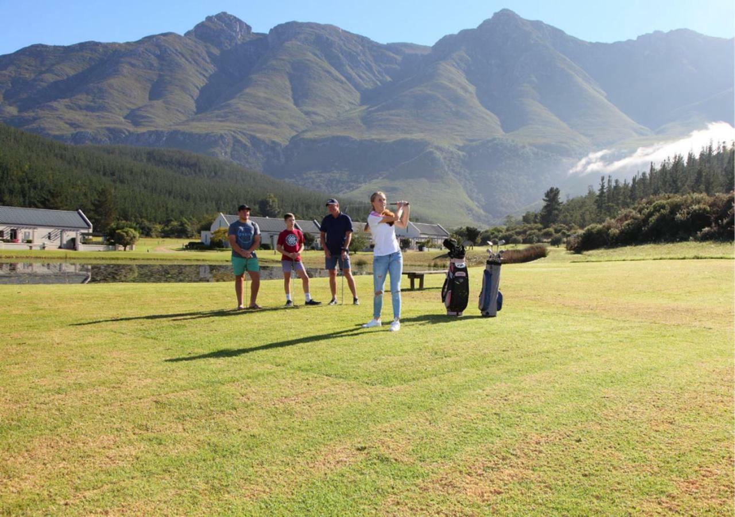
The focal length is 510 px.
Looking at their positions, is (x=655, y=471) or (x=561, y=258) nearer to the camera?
(x=655, y=471)

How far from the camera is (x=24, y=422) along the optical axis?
175 inches

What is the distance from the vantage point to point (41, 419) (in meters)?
4.52

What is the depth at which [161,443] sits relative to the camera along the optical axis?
410cm

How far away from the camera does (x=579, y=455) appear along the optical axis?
13.0 feet

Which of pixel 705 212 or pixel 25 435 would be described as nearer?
pixel 25 435

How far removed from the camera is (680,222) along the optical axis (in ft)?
117

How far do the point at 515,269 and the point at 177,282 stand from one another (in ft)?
59.3

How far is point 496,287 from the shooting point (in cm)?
1065

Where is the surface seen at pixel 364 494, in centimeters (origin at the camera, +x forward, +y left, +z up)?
(341, 2, -159)

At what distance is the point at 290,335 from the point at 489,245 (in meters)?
4.73

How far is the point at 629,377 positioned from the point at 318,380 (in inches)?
143

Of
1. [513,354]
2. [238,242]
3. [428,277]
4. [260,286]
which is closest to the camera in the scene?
[513,354]

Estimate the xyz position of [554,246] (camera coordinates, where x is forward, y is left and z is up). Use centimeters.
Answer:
(5847, -2165, 143)

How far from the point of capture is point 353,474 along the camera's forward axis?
365 cm

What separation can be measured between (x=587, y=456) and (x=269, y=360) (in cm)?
402

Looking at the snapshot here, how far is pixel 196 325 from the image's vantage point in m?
9.10

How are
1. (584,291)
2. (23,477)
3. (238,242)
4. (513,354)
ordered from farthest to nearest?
1. (584,291)
2. (238,242)
3. (513,354)
4. (23,477)

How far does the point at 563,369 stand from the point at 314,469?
3826 millimetres

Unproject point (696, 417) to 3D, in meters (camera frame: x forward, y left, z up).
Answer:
(4.69, -3.05, -1.48)

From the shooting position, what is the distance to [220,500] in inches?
131

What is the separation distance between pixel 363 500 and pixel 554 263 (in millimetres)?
30969

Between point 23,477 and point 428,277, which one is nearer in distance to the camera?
point 23,477
